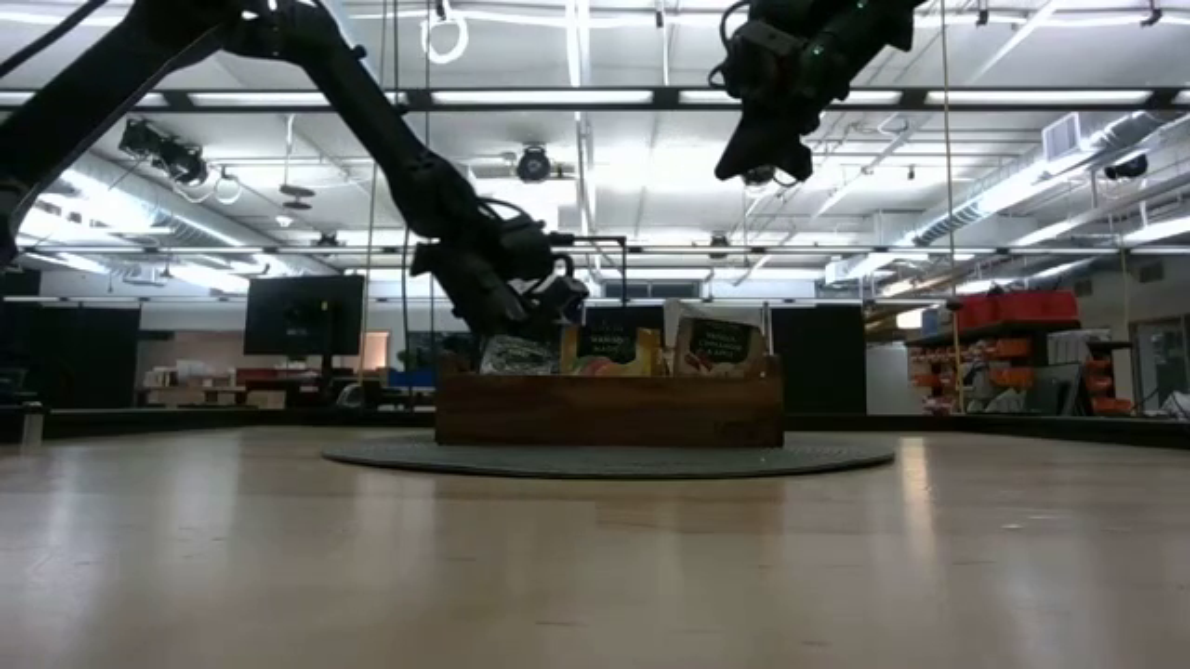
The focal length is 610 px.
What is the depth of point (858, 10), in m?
0.55
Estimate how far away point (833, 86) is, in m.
0.55
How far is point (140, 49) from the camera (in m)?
0.46
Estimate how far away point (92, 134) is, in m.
0.45
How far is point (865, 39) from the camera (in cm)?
54.7
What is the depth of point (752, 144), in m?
0.56
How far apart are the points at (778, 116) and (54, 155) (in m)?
0.55
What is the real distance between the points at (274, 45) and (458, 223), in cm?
22.6
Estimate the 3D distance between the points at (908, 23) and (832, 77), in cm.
7.7
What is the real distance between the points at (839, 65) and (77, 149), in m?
0.61
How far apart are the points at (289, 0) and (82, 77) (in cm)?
16.9
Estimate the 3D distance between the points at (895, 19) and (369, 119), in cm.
48.8
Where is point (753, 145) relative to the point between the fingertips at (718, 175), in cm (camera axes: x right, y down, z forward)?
2.8, -2.2, -2.1
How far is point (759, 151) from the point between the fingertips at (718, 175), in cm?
4.2
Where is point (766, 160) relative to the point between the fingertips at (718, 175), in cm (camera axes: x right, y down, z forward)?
4.6, -1.4, -0.1
